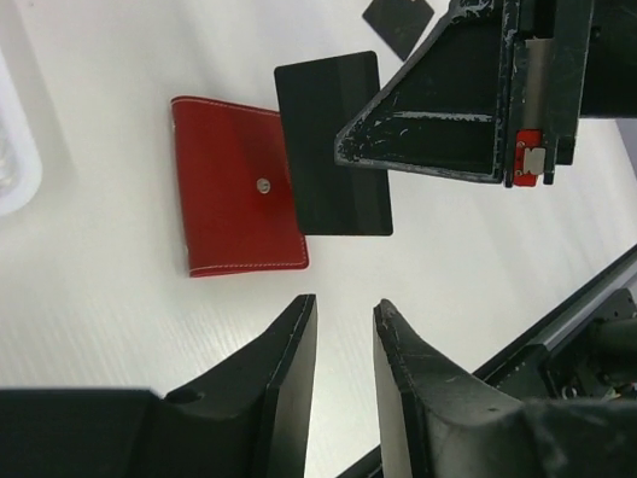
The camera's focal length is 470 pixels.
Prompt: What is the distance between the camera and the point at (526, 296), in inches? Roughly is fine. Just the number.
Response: 17

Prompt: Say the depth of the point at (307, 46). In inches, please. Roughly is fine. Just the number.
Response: 14

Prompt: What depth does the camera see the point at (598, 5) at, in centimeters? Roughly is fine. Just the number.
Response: 14

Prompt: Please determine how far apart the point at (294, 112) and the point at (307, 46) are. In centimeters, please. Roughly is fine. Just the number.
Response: 15

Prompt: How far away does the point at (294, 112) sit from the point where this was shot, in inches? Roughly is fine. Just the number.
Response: 9

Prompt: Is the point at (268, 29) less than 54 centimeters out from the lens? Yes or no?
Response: Yes

